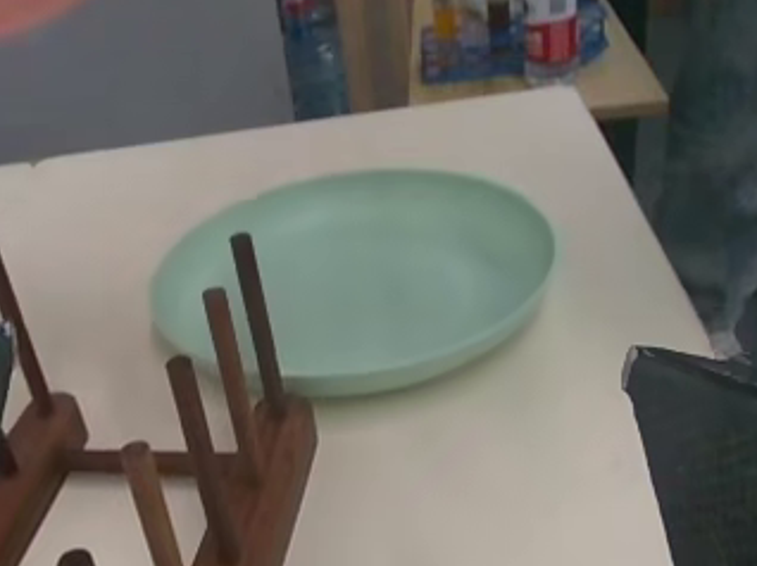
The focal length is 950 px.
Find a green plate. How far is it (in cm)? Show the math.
Location: (396, 272)
Edge pixels: (154, 309), (553, 259)
Apparent size = √((553 − 154)² + (309 − 259)²) = 402 px
Real size ≈ 18.1 cm
Depth = focal length × real size / apparent size = 950 × 18.1 / 402 = 42.8 cm
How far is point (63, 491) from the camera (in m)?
0.368
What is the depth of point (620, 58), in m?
1.067
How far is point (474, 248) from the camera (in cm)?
45.1
